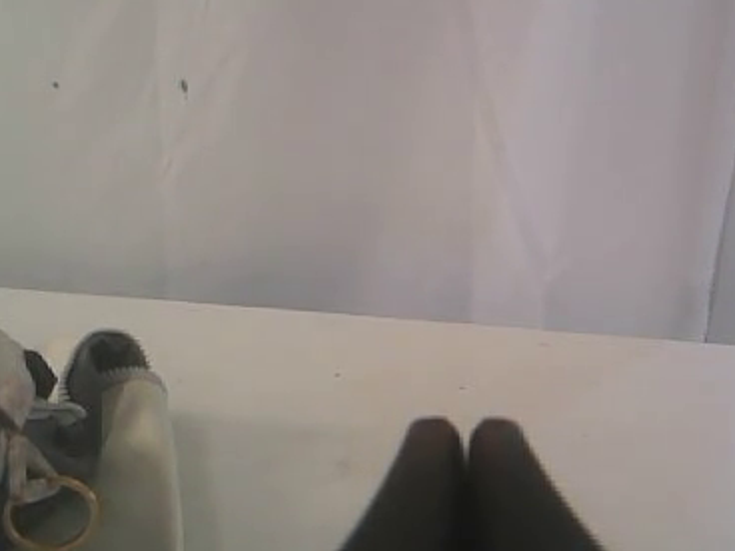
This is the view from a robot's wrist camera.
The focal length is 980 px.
Estimate the camera's range to the spot at pixel (162, 204). Tell me briefly.
=> In this image, the depth of the spot at pixel (162, 204) is roughly 79.6 cm.
distance from camera to the spot at pixel (396, 218)? Tell me briefly.
=> The camera is separated from the spot at pixel (396, 218) by 78.9 cm.
Length of the straight line joining the spot at pixel (396, 218) and the spot at pixel (640, 502)? Tell me briefly.
=> The distance from the spot at pixel (396, 218) to the spot at pixel (640, 502) is 33.3 cm.
Depth to the spot at pixel (230, 12), please. Tell me briefly.
=> From the lens, the spot at pixel (230, 12) is about 74.5 cm away.
